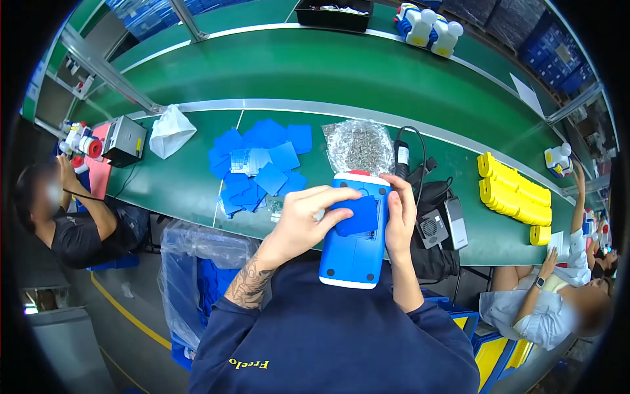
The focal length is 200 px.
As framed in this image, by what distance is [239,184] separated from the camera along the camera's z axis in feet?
1.550

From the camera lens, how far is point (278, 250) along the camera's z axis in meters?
0.246

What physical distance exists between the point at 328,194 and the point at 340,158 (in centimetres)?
25.3

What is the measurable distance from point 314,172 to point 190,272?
2.484 feet

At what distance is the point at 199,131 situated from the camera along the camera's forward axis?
515 millimetres

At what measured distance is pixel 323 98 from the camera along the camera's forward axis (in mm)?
715

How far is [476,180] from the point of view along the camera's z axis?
1.537 ft

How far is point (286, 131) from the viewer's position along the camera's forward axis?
49.4cm

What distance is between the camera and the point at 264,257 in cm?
25.9

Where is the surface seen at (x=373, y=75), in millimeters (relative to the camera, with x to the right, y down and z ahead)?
(220, -486, 640)

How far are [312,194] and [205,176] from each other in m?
0.399

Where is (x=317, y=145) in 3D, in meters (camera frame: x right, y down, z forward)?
(0.004, -0.142, 0.492)

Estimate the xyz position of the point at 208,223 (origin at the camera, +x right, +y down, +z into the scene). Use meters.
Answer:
(-0.284, 0.053, 0.479)

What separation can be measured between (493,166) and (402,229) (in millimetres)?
434

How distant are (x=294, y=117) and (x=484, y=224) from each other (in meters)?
0.628

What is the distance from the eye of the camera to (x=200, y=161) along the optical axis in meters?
0.494

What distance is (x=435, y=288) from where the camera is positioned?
1.025 metres

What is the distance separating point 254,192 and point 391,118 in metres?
0.385
